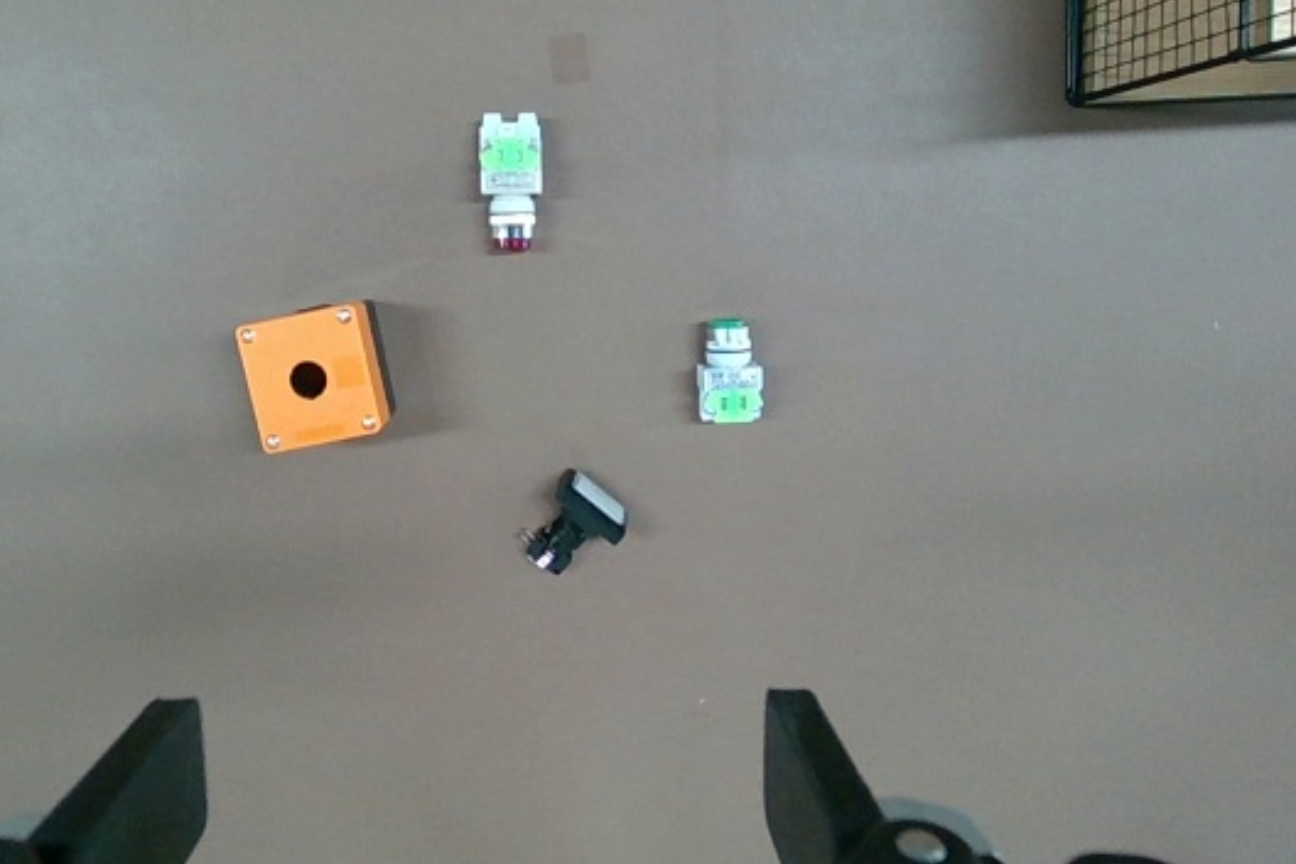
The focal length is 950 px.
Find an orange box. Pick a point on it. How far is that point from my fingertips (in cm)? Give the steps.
Where the fingertips would meet: pixel (490, 716), depth ≈ 16.4 cm
Orange box: pixel (315, 371), depth ≈ 56.0 cm
Forward = object depth - fingertip depth = 56.0 - 16.4 = 39.6 cm
Right of the fingertips ≈ -12.8 cm
Down from the fingertips ≈ -5.3 cm
Straight-line distance = sqrt(forward^2 + right^2 + down^2) = sqrt(39.6^2 + (-12.8)^2 + (-5.3)^2) = 42.0 cm
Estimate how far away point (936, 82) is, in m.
0.597
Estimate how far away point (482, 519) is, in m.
0.628
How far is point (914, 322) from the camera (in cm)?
61.5
